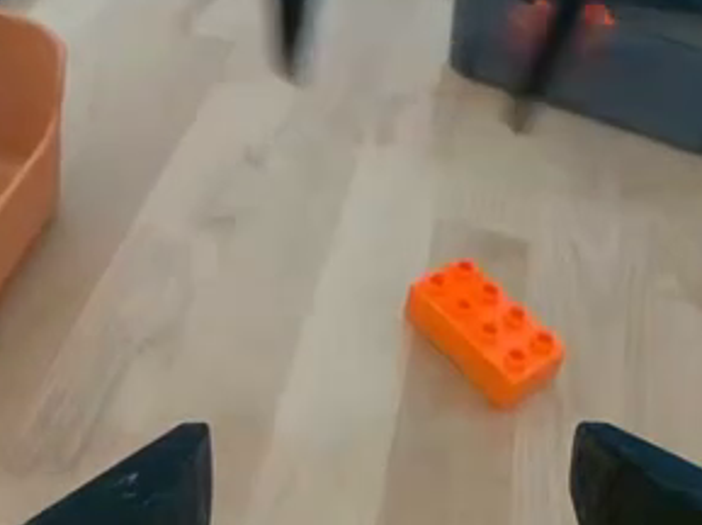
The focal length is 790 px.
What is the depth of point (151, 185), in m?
0.396
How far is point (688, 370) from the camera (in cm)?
34.6
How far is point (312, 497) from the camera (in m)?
0.291
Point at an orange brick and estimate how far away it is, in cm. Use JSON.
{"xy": [487, 331], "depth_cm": 32.4}
